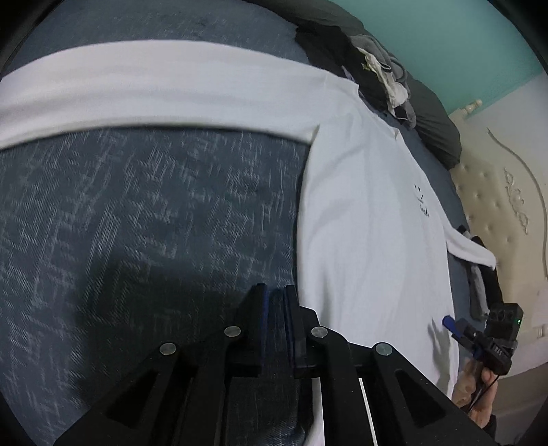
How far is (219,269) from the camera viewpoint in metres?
0.110

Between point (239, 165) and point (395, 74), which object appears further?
point (395, 74)

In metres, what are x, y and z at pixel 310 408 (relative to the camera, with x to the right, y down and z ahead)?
(0.023, 0.114, 0.100)

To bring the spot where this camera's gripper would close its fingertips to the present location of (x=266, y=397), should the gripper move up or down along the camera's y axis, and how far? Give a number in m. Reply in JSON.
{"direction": "down", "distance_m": 0.060}

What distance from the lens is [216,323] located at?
0.324 ft

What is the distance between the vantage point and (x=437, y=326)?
0.771 feet

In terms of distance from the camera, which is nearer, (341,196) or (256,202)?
(256,202)

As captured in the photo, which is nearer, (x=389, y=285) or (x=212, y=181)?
(x=212, y=181)

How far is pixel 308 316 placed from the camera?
0.285 ft

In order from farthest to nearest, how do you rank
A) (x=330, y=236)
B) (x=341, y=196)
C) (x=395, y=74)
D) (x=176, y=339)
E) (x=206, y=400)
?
(x=395, y=74) > (x=341, y=196) > (x=330, y=236) > (x=176, y=339) > (x=206, y=400)

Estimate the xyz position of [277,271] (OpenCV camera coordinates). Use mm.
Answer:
(2, 25, 128)

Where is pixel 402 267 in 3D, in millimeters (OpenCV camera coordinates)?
(150, 42, 213)

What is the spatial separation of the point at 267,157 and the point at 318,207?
2.18 inches

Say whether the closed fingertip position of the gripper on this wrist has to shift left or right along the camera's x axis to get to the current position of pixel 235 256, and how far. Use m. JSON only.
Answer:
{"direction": "left", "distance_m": 0.021}

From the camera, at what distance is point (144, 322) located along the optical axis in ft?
0.264

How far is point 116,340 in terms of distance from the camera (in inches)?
2.73

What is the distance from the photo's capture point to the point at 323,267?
14.3 cm

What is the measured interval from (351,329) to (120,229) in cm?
16.4

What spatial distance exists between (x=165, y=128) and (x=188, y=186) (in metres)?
0.051

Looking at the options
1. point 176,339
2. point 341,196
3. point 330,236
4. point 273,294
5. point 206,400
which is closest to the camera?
point 206,400

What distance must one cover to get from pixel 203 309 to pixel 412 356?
0.241m

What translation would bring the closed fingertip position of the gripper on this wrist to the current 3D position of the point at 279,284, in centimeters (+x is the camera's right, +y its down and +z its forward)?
(0.4, -0.3, -0.5)

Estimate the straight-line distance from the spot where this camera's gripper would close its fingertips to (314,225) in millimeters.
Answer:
53

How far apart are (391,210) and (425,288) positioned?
12.8cm

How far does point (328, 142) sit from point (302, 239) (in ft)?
0.400

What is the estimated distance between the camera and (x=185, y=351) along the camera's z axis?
0.206 ft

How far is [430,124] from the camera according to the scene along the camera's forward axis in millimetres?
681
